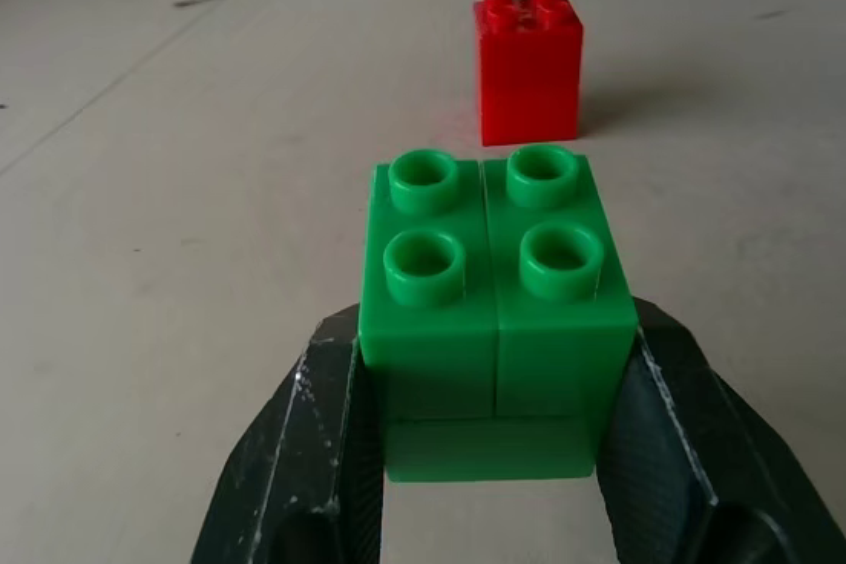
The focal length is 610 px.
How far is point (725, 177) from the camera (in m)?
0.184
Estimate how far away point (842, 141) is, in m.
0.191
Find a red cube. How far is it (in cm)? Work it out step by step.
Position in the image: (529, 36)
Endpoints: (478, 67), (579, 62)
Size in pixels = √((579 - 478)² + (67 - 62)²) = 101 px
Real size ≈ 3.3 cm
Distance = focal length × real size / size in pixels = 610 × 3.3 / 101 = 19.9 cm
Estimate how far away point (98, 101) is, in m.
0.271
